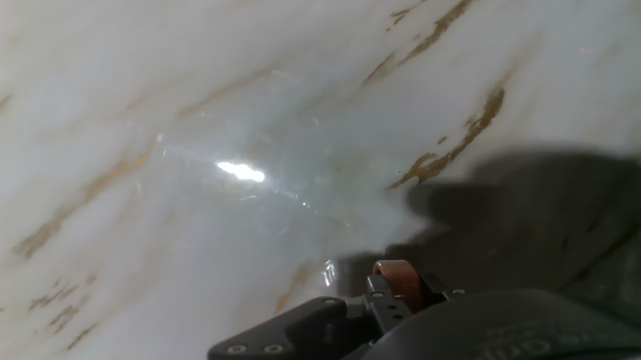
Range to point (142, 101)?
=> ~33.1 centimetres.
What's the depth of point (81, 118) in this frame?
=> ~32.9 centimetres.
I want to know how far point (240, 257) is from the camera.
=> ~33.3 centimetres.
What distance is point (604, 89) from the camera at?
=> ~34.4 centimetres.
